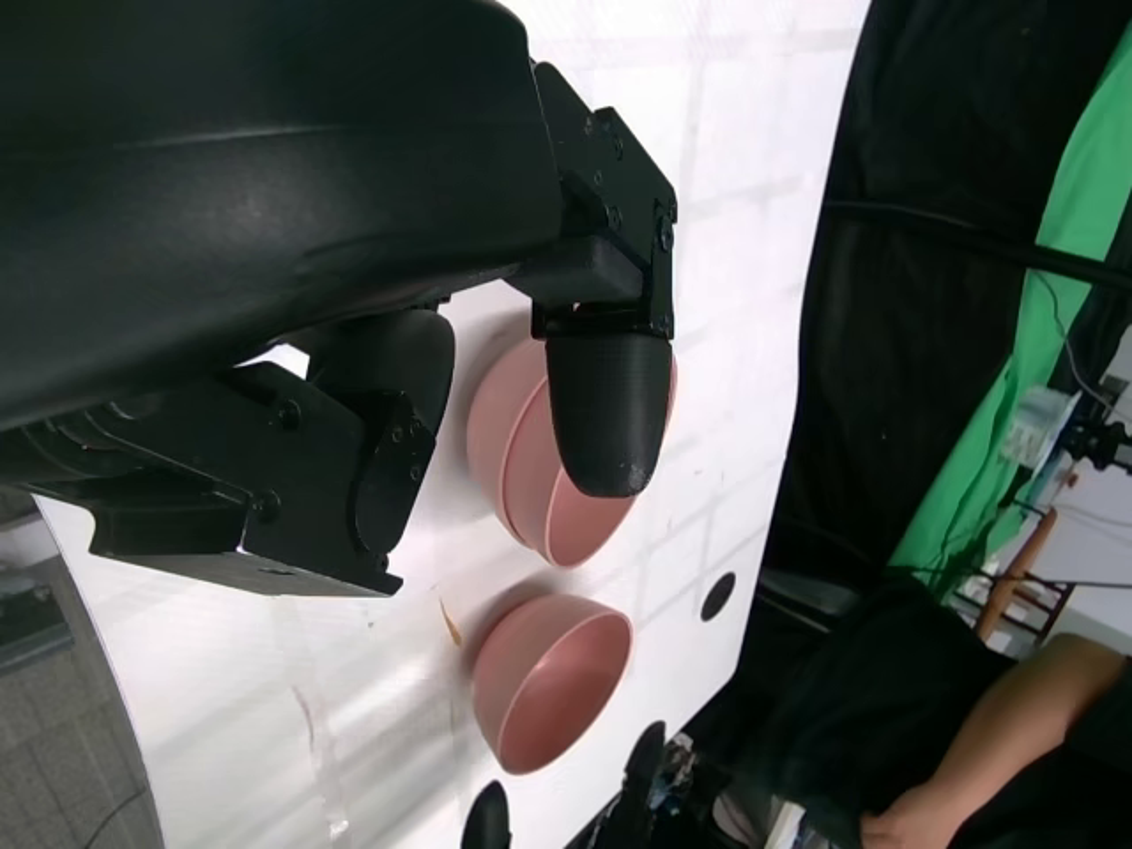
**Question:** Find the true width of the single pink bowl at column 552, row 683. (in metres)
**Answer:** 0.103

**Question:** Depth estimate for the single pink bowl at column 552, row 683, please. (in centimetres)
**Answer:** 49.8

